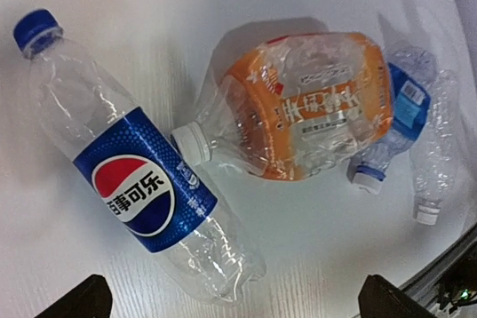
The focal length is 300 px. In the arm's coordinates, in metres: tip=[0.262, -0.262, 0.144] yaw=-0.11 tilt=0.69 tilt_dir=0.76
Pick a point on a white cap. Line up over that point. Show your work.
White cap: pixel (189, 139)
Going straight down, the gripper lands at: (165, 238)
Offset right in the image ≈ 0.024 m
Offset up in the image ≈ 0.062 m
Image right, in the arm's axes = (cos(yaw), sin(yaw)) = (cos(-0.11), sin(-0.11)) = (0.994, -0.110)
Image up, in the arm's axes = (-sin(yaw), cos(yaw)) = (0.110, 0.994)
Move = offset right × image right + offset up × image up = 0.024 × (0.994, -0.110) + 0.062 × (0.110, 0.994) = (0.031, 0.059) m
Target = tip + move = (0.262, -0.262) + (0.031, 0.059) = (0.293, -0.203) m
Distance to move = √(0.031² + 0.059²) = 0.067 m
Already lined up (within 0.02 m)? 0.067 ≥ 0.02, so no
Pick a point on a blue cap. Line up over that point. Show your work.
Blue cap: pixel (39, 20)
Going straight down, the gripper lands at: (165, 238)
Offset right in the image ≈ -0.085 m
Offset up in the image ≈ 0.132 m
Image right, in the arm's axes = (cos(yaw), sin(yaw)) = (cos(-0.11), sin(-0.11)) = (0.994, -0.110)
Image up, in the arm's axes = (-sin(yaw), cos(yaw)) = (0.110, 0.994)
Move = offset right × image right + offset up × image up = -0.085 × (0.994, -0.110) + 0.132 × (0.110, 0.994) = (-0.070, 0.141) m
Target = tip + move = (0.262, -0.262) + (-0.070, 0.141) = (0.192, -0.121) m
Distance to move = √((-0.070)² + 0.141²) = 0.157 m
Already lined up (within 0.02 m)? 0.157 ≥ 0.02, so no
